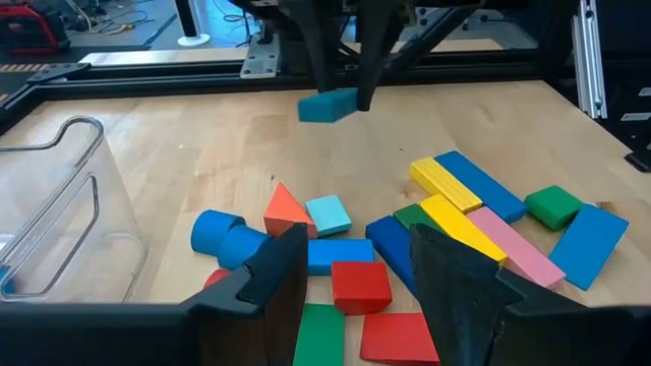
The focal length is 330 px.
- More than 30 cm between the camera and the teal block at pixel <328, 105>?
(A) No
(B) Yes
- (A) No
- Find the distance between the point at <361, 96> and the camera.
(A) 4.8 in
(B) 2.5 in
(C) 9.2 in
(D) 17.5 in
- (C) 9.2 in
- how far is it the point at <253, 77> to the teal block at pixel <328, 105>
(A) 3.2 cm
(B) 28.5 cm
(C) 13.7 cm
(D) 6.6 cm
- (B) 28.5 cm
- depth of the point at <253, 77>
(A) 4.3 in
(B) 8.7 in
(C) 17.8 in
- (C) 17.8 in
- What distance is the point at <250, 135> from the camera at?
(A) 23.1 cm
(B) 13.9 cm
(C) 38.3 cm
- (C) 38.3 cm
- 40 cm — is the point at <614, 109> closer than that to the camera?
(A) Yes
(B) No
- (B) No
